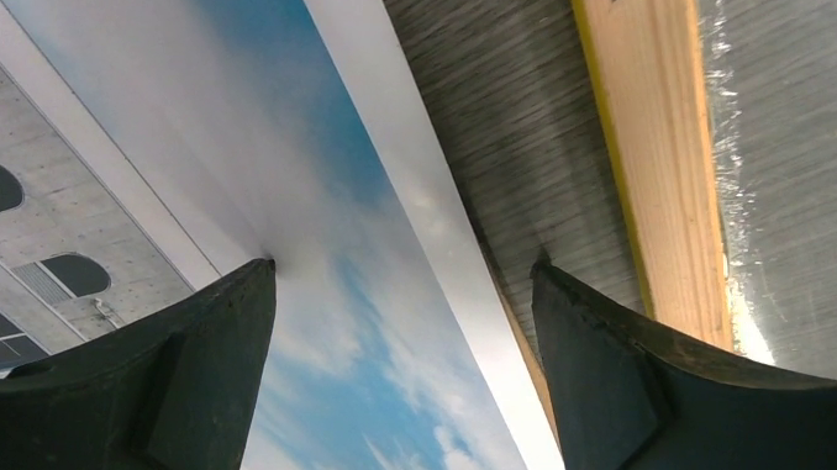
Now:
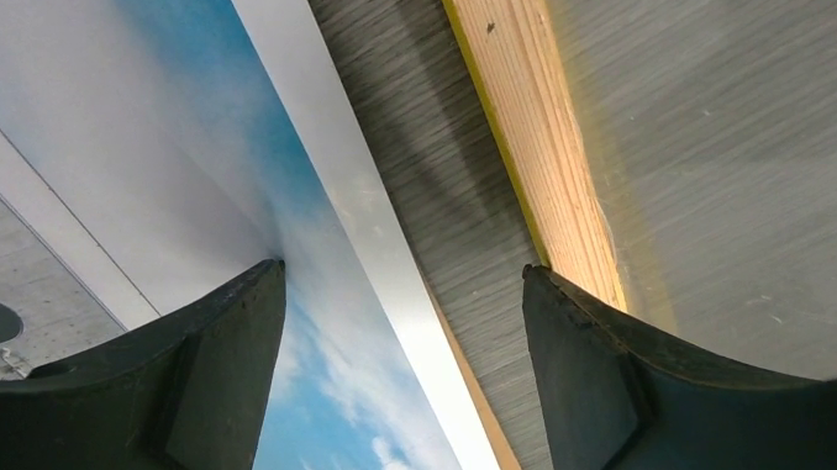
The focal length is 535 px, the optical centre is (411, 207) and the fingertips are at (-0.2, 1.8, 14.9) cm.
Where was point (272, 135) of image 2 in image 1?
[333, 116]
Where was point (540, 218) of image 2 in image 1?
[642, 227]
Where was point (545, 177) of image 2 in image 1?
[656, 180]
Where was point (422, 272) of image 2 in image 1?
[493, 269]
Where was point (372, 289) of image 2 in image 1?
[437, 283]
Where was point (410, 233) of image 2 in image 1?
[481, 228]
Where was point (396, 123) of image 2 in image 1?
[475, 108]
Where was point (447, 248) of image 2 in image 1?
[524, 246]
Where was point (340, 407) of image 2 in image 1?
[402, 393]
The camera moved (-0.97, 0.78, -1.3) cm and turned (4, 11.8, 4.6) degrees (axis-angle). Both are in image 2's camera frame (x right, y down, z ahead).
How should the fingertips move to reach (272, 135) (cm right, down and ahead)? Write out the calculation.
In image 1: (333, 116)
Lens distortion: small
Corrected for the turn = (333, 116) rotated by (-4, -11.8, -4.6) degrees = (211, 162)
Shift in x = 211 - 272 = -61 px
Pixels from centre = 211 - 411 = -200 px
Depth = (focal length * move right - pixels from centre * move ahead) / shift = (535 * (-0.97) - (-200) * (-1.3)) / (-61) = (-518.95 - 260) / (-61) = -778.95 / (-61) = 12.8 cm
Right of the camera = (x - centre x) * depth / focal length = (272 - 411) * 12.8 / 535 = -3.3 cm
Down from the camera = (y - centre y) * depth / focal length = (135 - 207) * 12.8 / 535 = -1.7 cm
From the fingertips = (right, down, depth) - fingertips = (-3.3, -1.7, 12.8) - (-0.2, 1.8, 14.9) = (-3.1, -3.5, -2.1) cm
Between the fingers? no
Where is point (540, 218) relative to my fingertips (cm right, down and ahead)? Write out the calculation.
In image 1: (642, 227)
Lens distortion: small
Corrected for the turn = (642, 227) rotated by (-4, -11.8, -4.6) degrees = (523, 249)
Shift in y = 249 - 218 = 31 px
Pixels from centre = 249 - 207 = 42 px
Depth = (focal length * move down - pixels from centre * move ahead) / shift = (535 * 0.78 - 42 * (-1.3)) / 31 = (417.3 - (-54.6)) / 31 = 471.9 / 31 = 15.2 cm
Right of the camera = (x - centre x) * depth / focal length = (540 - 411) * 15.2 / 535 = 3.7 cm
Down from the camera = (y - centre y) * depth / focal length = (218 - 207) * 15.2 / 535 = 0.3 cm
From the fingertips = (right, down, depth) - fingertips = (3.7, 0.3, 15.2) - (-0.2, 1.8, 14.9) = (3.9, -1.5, 0.3) cm
Between the fingers? maybe
